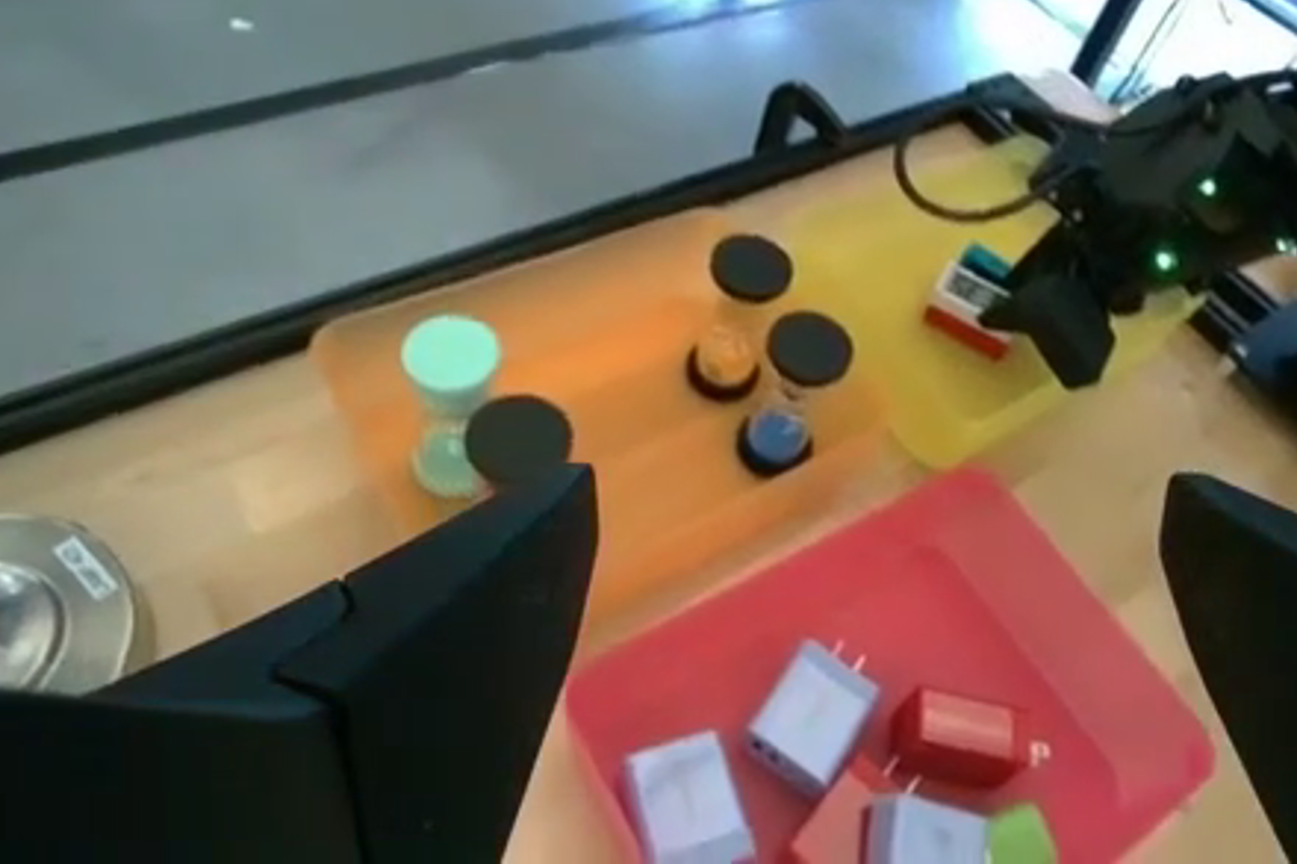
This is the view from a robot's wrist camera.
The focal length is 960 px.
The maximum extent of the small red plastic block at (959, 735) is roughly 6.2 cm.
